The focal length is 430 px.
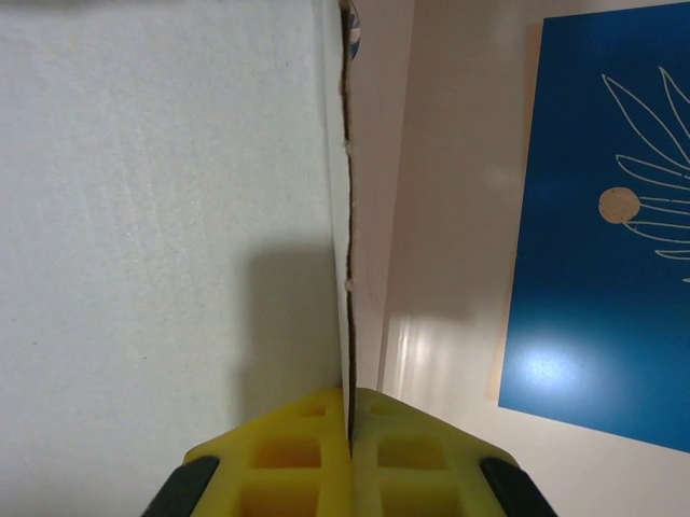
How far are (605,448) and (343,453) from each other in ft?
1.564

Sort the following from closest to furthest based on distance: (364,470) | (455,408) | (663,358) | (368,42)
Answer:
1. (364,470)
2. (368,42)
3. (663,358)
4. (455,408)

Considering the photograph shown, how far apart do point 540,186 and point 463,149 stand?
92 millimetres

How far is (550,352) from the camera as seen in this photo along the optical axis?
444 millimetres

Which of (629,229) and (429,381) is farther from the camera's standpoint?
(429,381)

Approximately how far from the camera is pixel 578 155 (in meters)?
0.429

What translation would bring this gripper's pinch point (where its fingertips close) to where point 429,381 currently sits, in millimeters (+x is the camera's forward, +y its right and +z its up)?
(403, 101, -111)

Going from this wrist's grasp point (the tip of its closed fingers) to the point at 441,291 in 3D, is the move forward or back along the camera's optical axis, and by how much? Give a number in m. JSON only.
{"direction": "forward", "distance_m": 0.395}

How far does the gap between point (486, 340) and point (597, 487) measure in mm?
179

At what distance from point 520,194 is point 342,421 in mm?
433

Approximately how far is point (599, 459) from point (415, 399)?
19.5 centimetres

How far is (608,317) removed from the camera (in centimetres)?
42.1

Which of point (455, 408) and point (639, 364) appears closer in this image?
point (639, 364)

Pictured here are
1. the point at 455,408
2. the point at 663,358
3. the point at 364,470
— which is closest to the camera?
the point at 364,470

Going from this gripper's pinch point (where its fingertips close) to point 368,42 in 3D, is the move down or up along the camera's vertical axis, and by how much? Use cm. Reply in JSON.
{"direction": "up", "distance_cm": 21.6}

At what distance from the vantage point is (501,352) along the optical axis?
0.464 m

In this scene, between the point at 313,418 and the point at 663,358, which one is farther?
the point at 663,358

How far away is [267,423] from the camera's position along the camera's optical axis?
7.4cm

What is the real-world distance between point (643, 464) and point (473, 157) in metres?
0.354

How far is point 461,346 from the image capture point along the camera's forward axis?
0.481 metres

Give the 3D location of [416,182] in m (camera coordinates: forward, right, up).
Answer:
(0.497, 0.086, 0.089)

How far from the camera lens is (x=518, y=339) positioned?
45.7 cm

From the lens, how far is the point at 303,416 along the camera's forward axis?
7.7 cm

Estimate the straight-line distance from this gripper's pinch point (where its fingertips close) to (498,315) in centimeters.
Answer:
40.9

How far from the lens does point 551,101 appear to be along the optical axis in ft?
1.432

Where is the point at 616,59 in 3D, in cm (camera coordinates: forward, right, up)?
(41.2, 26.9, 19.6)

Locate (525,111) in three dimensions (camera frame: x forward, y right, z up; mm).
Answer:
(447, 194, 156)
